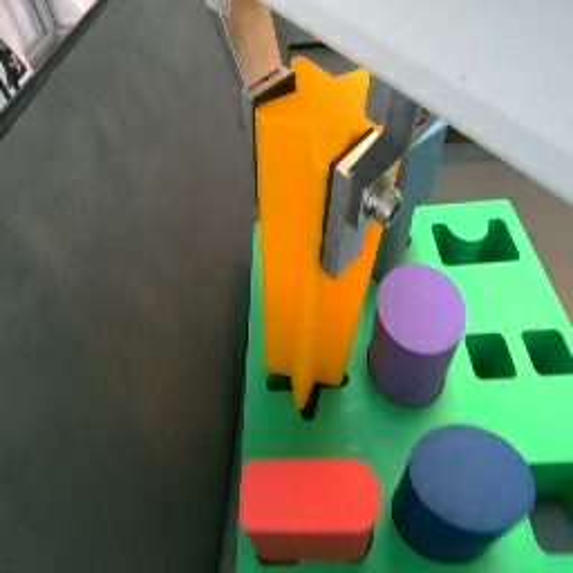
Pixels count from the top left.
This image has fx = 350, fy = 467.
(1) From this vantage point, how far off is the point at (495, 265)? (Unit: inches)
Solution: 10.9 in
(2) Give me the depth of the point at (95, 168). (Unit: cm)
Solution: 26.3 cm
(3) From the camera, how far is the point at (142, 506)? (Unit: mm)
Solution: 212 mm
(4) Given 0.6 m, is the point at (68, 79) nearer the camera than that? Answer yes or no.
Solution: Yes
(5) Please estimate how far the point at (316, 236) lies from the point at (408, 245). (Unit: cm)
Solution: 18.5 cm
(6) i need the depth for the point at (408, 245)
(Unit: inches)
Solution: 11.7 in
